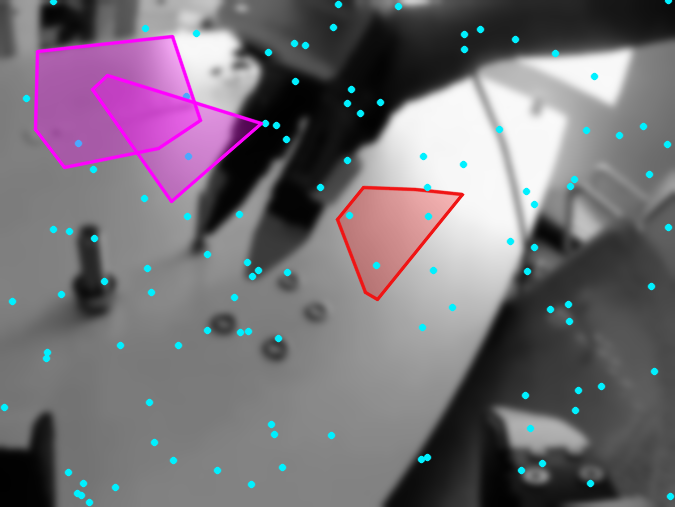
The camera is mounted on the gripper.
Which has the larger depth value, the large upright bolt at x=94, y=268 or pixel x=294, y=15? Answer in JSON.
{"answer": "large upright bolt at x=94, y=268"}

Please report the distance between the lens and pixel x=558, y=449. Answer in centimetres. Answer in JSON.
{"answer_cm": 8.8}

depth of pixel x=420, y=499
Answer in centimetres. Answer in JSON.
{"answer_cm": 24.2}

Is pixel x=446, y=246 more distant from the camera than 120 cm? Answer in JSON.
{"answer": false}

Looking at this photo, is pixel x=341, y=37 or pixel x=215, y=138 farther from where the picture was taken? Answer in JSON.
{"answer": "pixel x=215, y=138"}

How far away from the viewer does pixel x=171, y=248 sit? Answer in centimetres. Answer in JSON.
{"answer_cm": 36.9}

